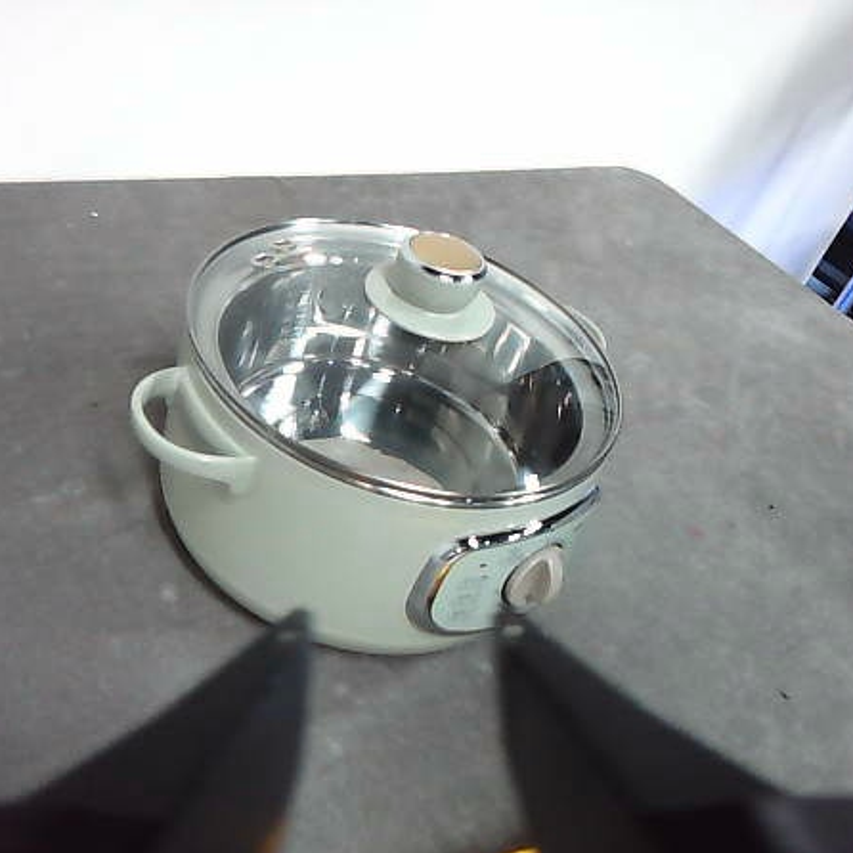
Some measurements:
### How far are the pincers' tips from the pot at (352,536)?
265 mm away.

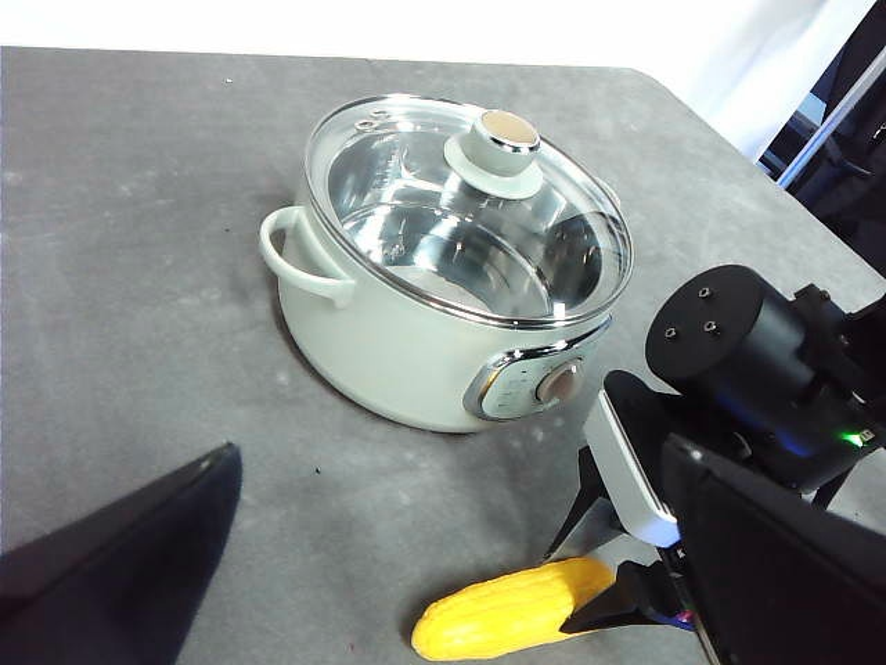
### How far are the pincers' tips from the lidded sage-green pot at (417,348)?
250 mm away.

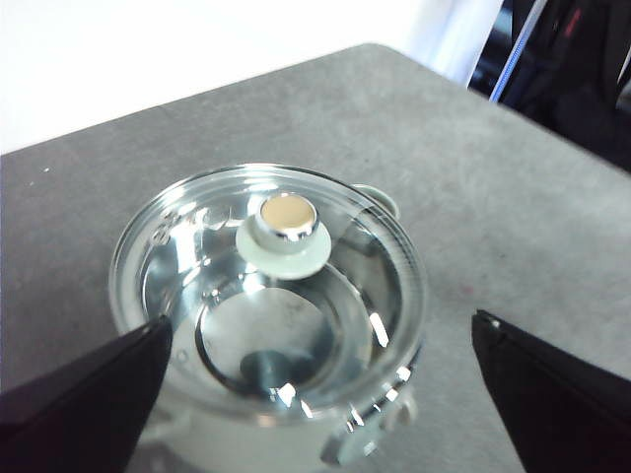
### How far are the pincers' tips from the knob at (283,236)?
178 mm away.

